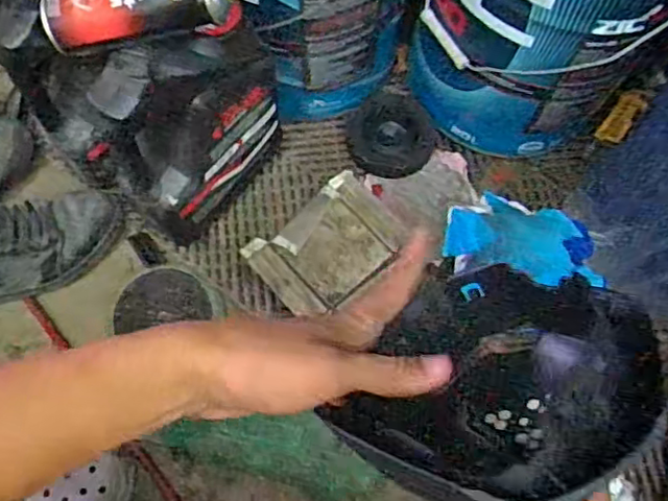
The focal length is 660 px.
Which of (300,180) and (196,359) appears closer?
(196,359)

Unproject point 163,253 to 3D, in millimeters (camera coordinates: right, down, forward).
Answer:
(-220, 3, 854)

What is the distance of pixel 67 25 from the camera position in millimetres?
599

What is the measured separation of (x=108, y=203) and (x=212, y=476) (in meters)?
0.35

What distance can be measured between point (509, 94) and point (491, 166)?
4.77 inches

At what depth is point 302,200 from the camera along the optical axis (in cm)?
88.2

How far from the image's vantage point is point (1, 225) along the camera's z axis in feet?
2.51

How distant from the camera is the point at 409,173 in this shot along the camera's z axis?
0.89 m

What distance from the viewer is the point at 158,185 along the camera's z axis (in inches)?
30.04

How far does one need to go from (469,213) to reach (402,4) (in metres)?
0.31

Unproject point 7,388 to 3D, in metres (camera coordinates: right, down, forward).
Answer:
(-0.150, 0.064, 0.303)

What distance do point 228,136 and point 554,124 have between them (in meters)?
0.40

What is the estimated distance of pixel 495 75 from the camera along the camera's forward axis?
77.5 cm

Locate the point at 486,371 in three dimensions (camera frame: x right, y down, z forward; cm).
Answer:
(10.0, 7.9, 43.6)

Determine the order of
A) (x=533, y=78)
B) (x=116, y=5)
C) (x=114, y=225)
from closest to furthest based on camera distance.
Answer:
(x=116, y=5) → (x=533, y=78) → (x=114, y=225)

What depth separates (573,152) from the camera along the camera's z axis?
0.86m

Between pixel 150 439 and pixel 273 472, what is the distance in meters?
0.14

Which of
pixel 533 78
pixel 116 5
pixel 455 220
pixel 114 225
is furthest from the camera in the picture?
pixel 114 225

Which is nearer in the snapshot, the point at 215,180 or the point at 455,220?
the point at 455,220

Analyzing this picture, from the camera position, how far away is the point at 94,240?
82.4cm

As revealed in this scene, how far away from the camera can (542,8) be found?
2.138 feet

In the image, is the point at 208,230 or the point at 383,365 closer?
the point at 383,365

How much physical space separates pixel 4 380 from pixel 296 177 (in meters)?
0.63
